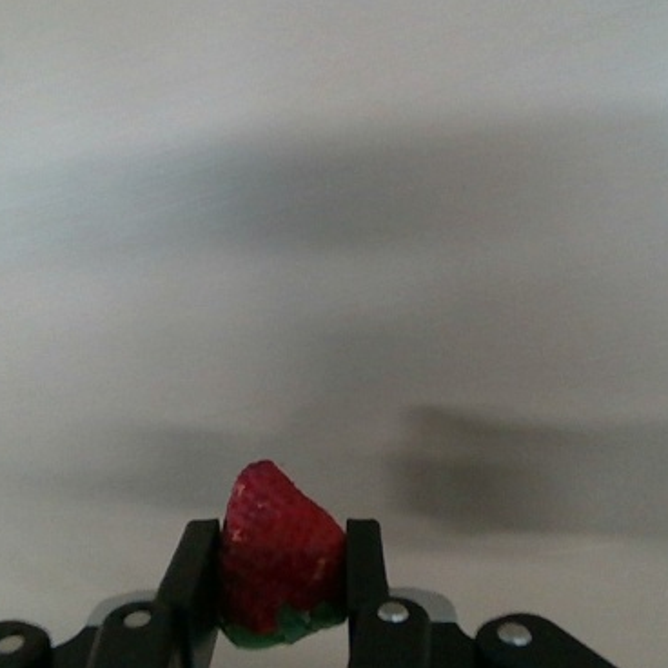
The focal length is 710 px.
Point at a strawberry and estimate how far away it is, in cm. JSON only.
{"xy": [282, 547], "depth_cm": 14.5}
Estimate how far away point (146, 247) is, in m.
0.207
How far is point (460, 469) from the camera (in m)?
0.191
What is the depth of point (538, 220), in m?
0.171
